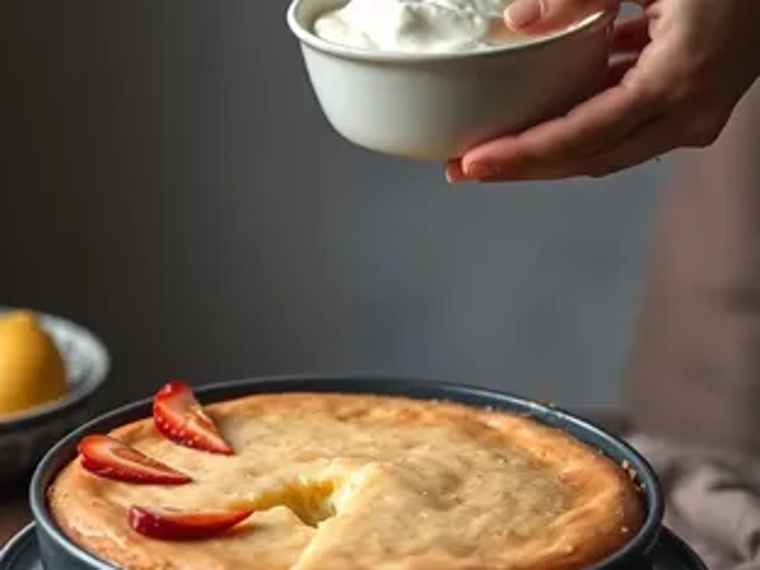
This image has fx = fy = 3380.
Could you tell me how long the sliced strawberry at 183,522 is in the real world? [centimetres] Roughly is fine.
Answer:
5 centimeters
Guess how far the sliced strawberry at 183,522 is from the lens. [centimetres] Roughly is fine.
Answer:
130 centimeters
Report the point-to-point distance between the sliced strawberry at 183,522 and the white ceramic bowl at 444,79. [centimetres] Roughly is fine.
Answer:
20 centimeters
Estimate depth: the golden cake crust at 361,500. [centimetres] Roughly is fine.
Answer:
133 centimeters
